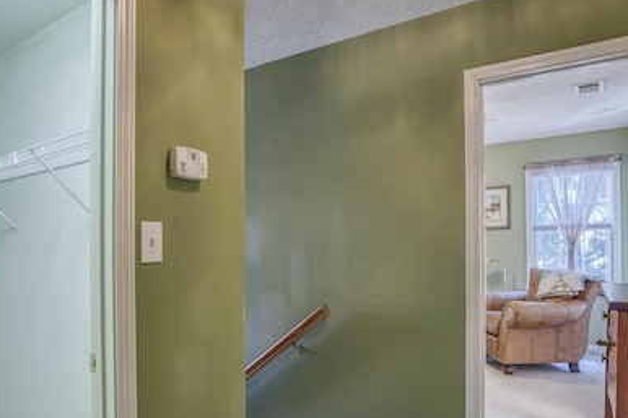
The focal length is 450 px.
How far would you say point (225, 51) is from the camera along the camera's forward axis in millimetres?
1686

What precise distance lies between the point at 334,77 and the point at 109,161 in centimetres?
177

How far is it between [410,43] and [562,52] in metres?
0.74

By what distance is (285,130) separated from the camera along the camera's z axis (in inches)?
116

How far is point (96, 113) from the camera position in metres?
1.30

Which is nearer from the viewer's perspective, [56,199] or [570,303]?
[56,199]

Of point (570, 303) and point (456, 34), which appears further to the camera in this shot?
point (570, 303)

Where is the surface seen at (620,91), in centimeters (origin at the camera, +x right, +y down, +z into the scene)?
(264, -100, 411)

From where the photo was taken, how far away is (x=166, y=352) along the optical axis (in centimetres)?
137

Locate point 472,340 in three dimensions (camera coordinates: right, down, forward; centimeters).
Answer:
(78, 65, 222)

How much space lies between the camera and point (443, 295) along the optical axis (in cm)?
233

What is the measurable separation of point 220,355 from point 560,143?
18.9ft

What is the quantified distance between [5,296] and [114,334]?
5.77 ft

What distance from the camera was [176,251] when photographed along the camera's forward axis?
1.44m

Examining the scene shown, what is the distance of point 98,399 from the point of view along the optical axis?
124 centimetres

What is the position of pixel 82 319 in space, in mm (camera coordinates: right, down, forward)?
(-1101, 526, 2046)

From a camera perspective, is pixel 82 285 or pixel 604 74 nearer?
pixel 82 285

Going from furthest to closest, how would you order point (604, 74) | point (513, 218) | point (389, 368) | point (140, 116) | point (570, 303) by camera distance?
point (513, 218) → point (570, 303) → point (604, 74) → point (389, 368) → point (140, 116)

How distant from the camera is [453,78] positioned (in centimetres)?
239

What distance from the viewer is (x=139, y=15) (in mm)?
1366

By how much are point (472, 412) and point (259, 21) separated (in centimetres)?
232

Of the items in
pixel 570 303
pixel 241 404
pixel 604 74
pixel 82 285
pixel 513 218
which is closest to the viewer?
pixel 241 404

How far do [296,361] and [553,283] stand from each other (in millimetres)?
3466
